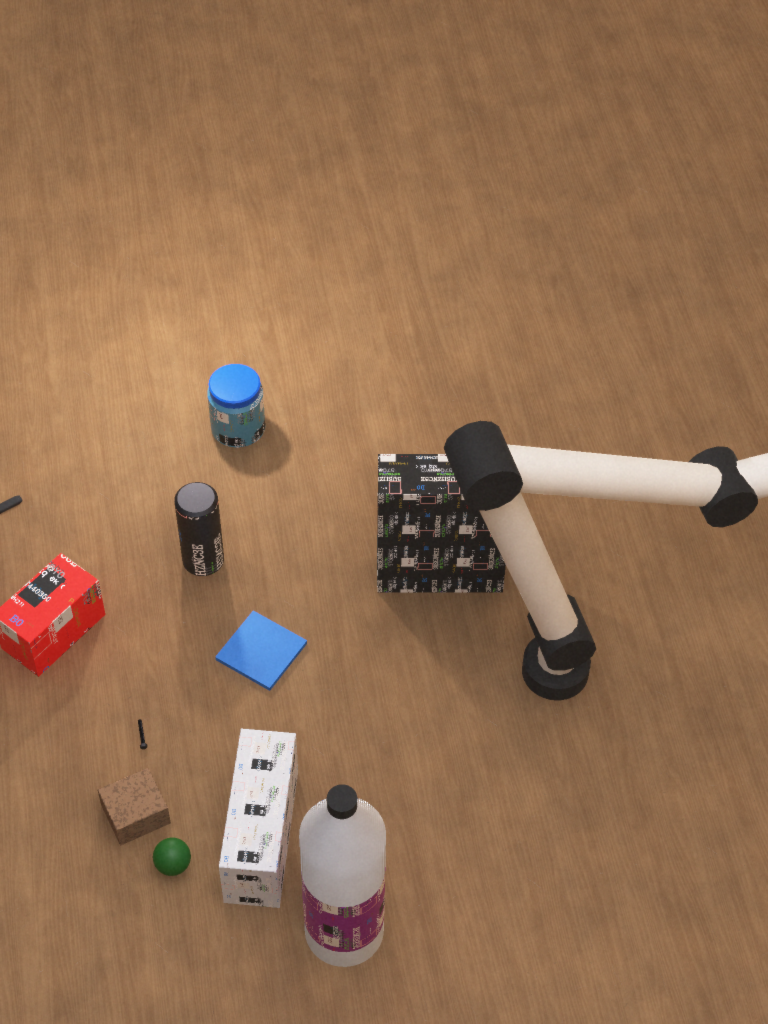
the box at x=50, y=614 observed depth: 2.22 meters
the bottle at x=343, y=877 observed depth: 1.87 meters
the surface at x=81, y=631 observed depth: 2.29 meters
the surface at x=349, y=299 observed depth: 2.64 meters
